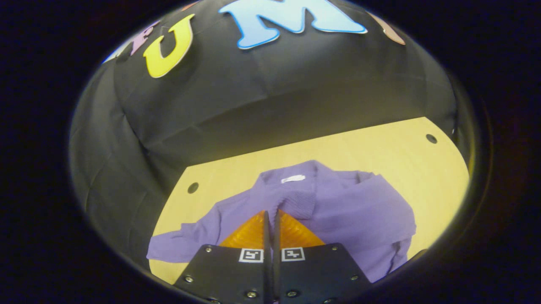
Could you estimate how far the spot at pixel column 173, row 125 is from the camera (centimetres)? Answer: 38.5 centimetres
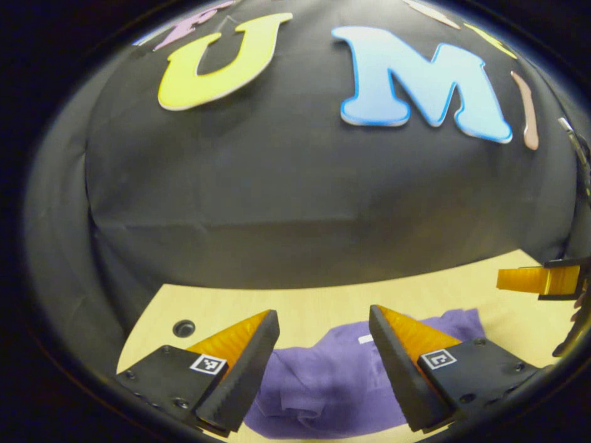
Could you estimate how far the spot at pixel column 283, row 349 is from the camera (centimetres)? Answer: 27.4 centimetres
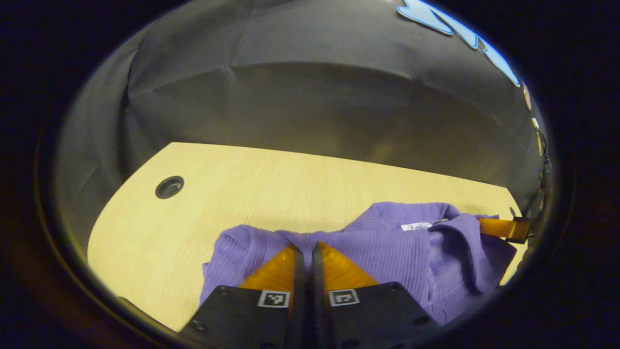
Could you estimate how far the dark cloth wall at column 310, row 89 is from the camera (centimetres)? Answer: 21.4 centimetres
